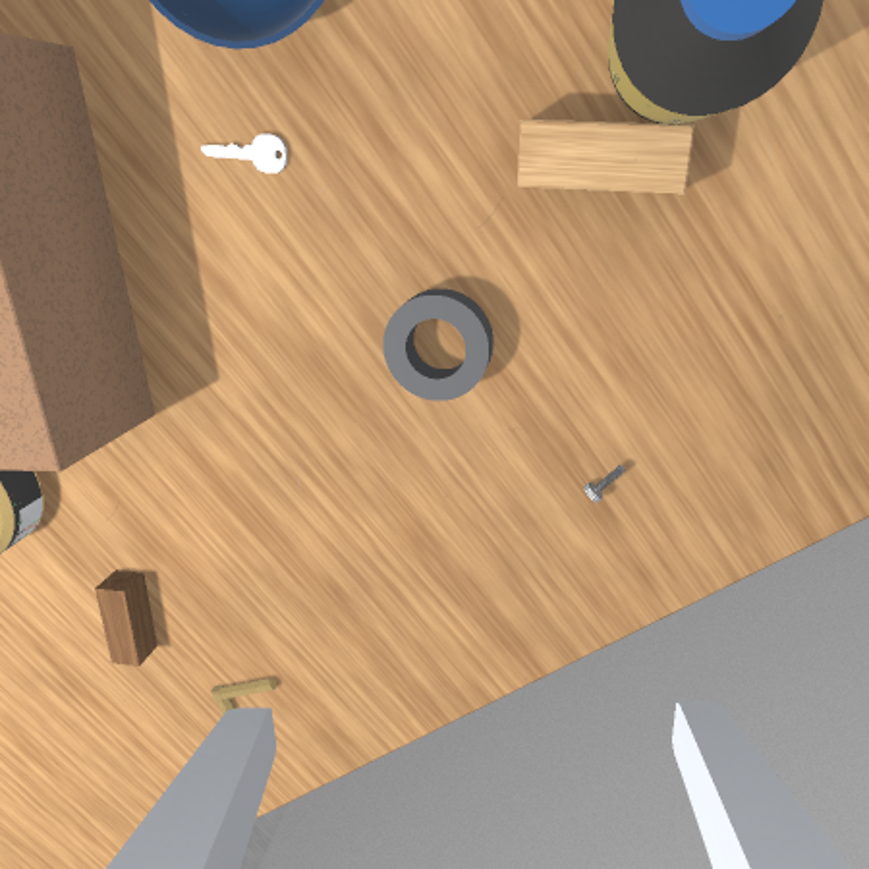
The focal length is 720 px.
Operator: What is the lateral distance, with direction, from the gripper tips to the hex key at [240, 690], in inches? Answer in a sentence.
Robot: In the left-right direction, the hex key at [240, 690] is displaced from the claw by 6.4 inches to the left.
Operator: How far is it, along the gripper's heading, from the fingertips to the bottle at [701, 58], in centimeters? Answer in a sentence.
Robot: Looking down the gripper's axis, the fingertips are behind the bottle at [701, 58] by 14.5 centimeters.
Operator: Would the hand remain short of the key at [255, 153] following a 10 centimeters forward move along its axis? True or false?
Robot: true
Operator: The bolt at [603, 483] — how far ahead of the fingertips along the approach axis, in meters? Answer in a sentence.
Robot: The approach-axis offset between the TCP and the bolt at [603, 483] is 0.280 meters.
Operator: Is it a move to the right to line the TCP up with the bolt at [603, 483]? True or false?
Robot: true
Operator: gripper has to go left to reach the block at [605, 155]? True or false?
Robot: false
